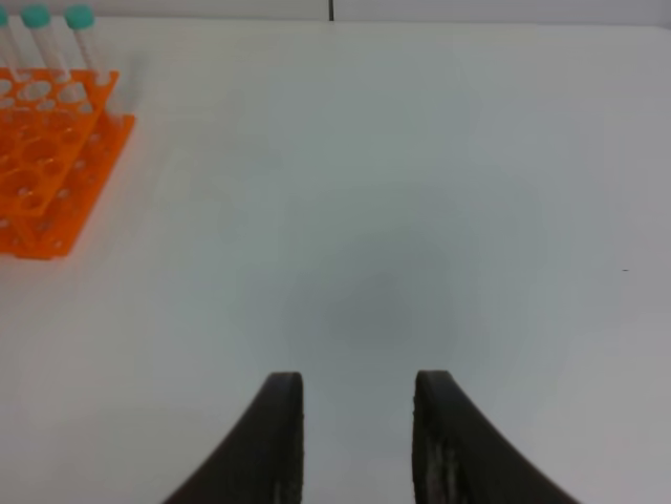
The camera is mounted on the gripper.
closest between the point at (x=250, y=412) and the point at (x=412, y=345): point at (x=250, y=412)
